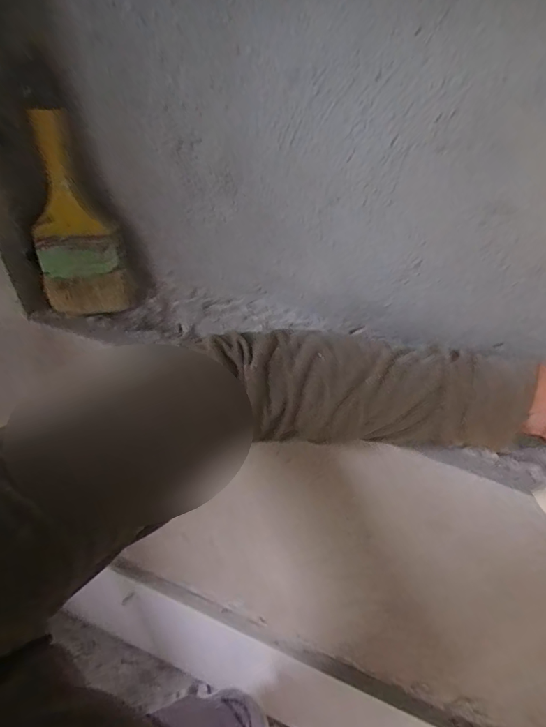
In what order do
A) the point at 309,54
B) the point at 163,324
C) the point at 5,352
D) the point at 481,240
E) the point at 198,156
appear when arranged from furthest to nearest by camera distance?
the point at 5,352 > the point at 163,324 > the point at 198,156 > the point at 481,240 > the point at 309,54

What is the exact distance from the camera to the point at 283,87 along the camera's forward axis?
302 mm

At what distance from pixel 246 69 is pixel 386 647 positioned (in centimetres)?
71.3

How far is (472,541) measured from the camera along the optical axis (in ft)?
1.312

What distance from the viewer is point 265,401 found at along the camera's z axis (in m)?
0.309

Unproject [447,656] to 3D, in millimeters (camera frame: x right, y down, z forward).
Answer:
(230, 386, 584)

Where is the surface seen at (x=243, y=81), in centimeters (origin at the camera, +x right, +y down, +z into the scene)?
(-2.1, -19.6, 30.9)

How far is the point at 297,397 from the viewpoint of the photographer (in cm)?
30.9

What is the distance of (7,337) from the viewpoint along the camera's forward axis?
49.2 centimetres

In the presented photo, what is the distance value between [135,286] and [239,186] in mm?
158

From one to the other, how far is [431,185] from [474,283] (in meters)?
0.084

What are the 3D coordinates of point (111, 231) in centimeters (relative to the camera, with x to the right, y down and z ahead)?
(-15.1, -12.4, 41.5)

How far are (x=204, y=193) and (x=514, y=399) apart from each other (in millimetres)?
288

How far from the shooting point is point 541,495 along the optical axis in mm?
313

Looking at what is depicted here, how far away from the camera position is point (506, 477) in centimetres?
34.9

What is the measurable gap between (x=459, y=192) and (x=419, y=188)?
0.027 m

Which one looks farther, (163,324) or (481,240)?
(163,324)

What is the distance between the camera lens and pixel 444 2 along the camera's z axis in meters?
0.245

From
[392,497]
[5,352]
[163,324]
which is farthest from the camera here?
[5,352]

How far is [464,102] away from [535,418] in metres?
0.207

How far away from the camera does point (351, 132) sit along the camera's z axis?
305 mm

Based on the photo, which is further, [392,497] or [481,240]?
[392,497]

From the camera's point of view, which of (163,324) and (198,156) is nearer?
(198,156)
